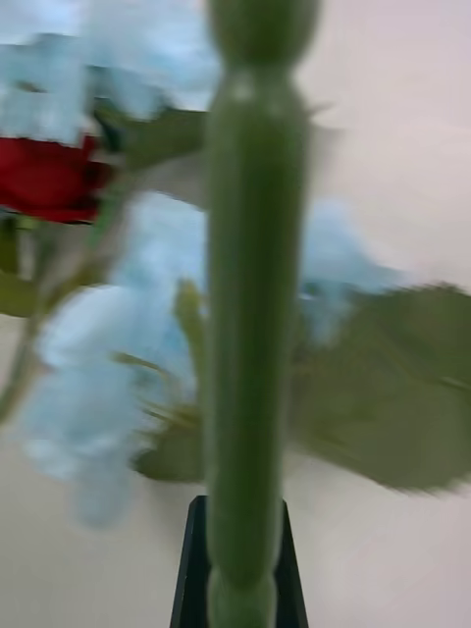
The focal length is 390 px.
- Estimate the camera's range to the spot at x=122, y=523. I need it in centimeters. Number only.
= 21.2
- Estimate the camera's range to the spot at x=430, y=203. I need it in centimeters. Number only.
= 18.8
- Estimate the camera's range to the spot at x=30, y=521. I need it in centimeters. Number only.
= 23.8
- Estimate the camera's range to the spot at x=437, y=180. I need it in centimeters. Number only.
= 19.0
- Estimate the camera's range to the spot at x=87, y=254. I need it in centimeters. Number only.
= 27.4
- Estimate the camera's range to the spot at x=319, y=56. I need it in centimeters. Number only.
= 23.6
